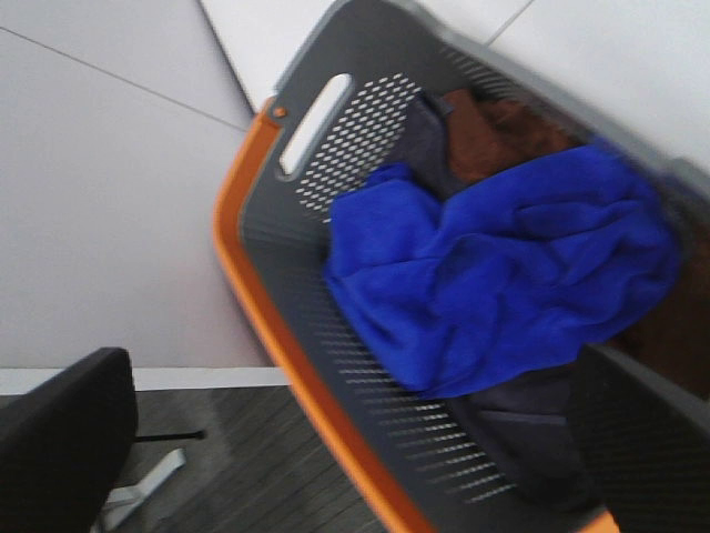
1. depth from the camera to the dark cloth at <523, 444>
0.406 m
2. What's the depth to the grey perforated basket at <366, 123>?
0.532 m
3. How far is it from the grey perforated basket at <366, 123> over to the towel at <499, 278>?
0.201 m
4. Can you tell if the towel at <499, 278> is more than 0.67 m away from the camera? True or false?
false
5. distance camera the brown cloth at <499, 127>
0.484 m
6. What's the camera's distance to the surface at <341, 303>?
0.494 m
